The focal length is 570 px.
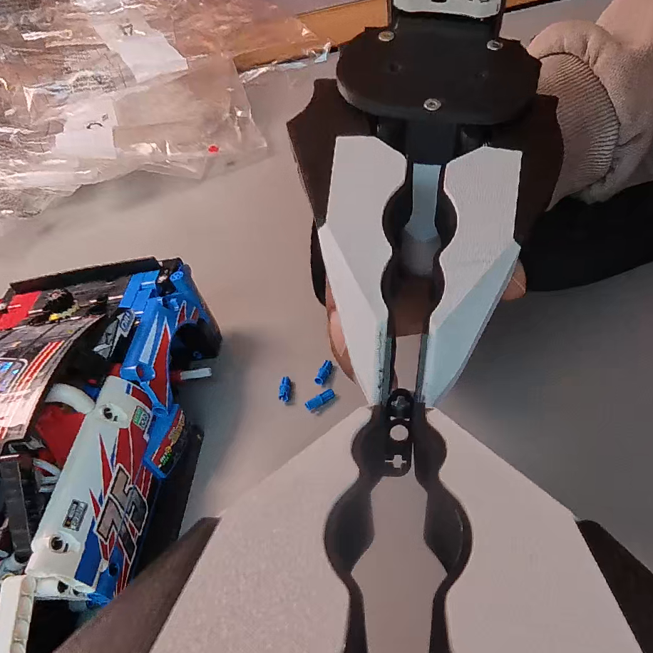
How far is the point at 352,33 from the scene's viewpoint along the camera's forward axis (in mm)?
631

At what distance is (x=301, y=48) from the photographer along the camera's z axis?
62.9 cm

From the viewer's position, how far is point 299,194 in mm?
458

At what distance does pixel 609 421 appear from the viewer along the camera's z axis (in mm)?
234

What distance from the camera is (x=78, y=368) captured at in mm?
267
